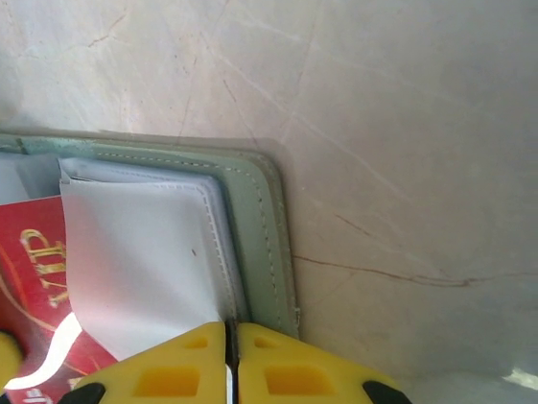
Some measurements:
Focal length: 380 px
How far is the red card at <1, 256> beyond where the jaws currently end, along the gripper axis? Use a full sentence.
Projected onto the approach axis, the distance from the fingertips to the red card at <1, 256> comes to 0.028 m.
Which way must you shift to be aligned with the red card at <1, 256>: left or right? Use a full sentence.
The lateral correction needed for the red card at <1, 256> is to the left.
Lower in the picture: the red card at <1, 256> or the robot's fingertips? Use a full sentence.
The robot's fingertips are lower in the picture.
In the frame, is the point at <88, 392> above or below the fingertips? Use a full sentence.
The point at <88, 392> appears below the fingertips in the frame.
